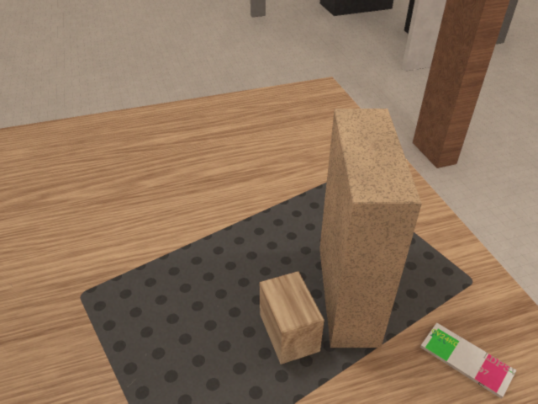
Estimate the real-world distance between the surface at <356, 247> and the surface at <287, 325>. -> ~10.5 cm.
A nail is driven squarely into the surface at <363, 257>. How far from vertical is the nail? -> ~90 degrees.
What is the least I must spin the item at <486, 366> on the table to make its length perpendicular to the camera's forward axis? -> ~41 degrees.
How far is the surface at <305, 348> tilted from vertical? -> ~0 degrees.
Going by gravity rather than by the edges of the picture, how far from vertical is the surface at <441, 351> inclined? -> ~89 degrees.
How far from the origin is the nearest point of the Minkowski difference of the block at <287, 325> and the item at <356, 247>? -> ~1.2 cm.
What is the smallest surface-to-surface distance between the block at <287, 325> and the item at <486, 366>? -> ~10.0 cm.
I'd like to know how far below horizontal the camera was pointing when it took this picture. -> ~42 degrees.
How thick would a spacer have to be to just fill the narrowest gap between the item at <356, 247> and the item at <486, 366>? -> ~3.9 cm.
